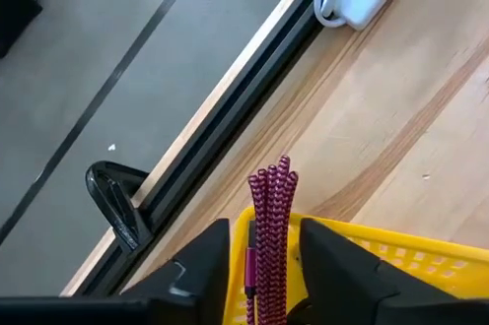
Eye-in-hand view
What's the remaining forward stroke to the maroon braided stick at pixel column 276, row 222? 6 mm
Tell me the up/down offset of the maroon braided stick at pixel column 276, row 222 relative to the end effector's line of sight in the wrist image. 2 mm up
